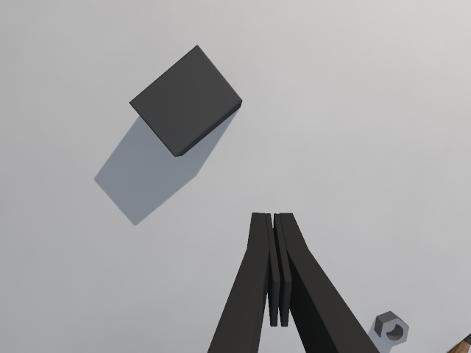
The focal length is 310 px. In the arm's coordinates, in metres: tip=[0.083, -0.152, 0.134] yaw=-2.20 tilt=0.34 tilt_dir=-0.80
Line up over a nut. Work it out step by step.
Nut: pixel (395, 333)
Where the gripper would land: (256, 204)
Gap right in the image ≈ 0.086 m
Gap up in the image ≈ -0.081 m
Image right, in the arm's axes = (cos(yaw), sin(yaw)) = (cos(-2.20), sin(-2.20)) = (-0.589, -0.808)
Image up, in the arm's axes = (-sin(yaw), cos(yaw)) = (0.808, -0.589)
Move = gap right × image right + gap up × image up = 0.086 × (-0.589, -0.808) + (-0.081) × (0.808, -0.589) = (-0.116, -0.022) m
Goal = tip + move = (0.083, -0.152) + (-0.116, -0.022) = (-0.033, -0.174) m
Distance to move = √((-0.116)² + (-0.022)²) = 0.118 m
Lined up before the move (within 0.02 m)? 0.118 ≥ 0.02, so no
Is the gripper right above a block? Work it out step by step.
Block: pixel (187, 102)
Where the gripper would land: (256, 204)
Gap right in the image ≈ -0.036 m
Gap up in the image ≈ 0.055 m
Image right, in the arm's axes = (cos(yaw), sin(yaw)) = (cos(-2.20), sin(-2.20)) = (-0.589, -0.808)
Image up, in the arm's axes = (-sin(yaw), cos(yaw)) = (0.808, -0.589)
Move = gap right × image right + gap up × image up = -0.036 × (-0.589, -0.808) + 0.055 × (0.808, -0.589) = (0.066, -0.003) m
Goal = tip + move = (0.083, -0.152) + (0.066, -0.003) = (0.149, -0.155) m
Distance to move = √(0.066² + (-0.003)²) = 0.066 m
Lined up (within 0.02 m)? 0.066 ≥ 0.02, so no
